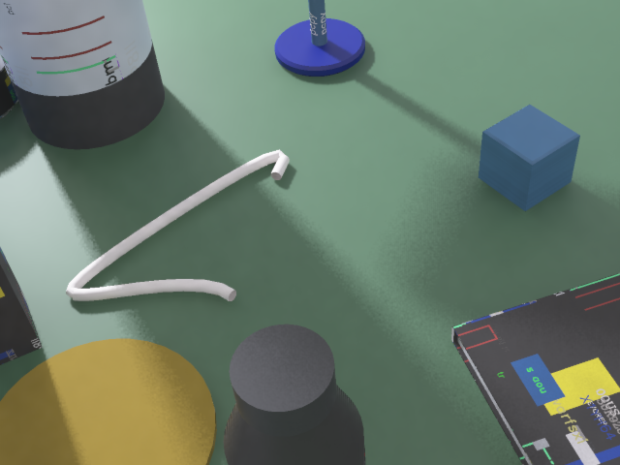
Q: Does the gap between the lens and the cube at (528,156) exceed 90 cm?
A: Nope.
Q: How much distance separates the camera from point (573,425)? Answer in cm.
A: Approximately 34.4 cm.
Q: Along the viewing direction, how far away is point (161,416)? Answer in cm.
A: Approximately 37.0 cm.
